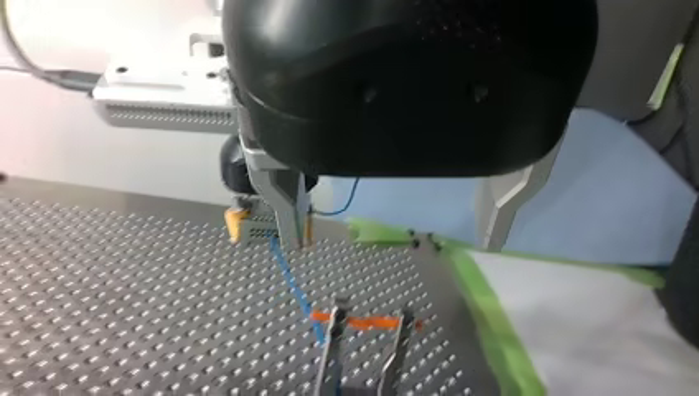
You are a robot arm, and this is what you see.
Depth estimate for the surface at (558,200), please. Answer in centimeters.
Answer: approximately 84.7 centimeters
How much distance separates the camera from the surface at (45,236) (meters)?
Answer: approximately 0.491 meters
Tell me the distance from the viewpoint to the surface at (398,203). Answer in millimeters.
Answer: approximately 778 millimeters
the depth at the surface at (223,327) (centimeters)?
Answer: approximately 41.6 centimeters
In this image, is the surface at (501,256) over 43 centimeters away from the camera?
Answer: yes
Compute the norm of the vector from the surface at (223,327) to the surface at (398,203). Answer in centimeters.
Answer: approximately 41.8 centimeters
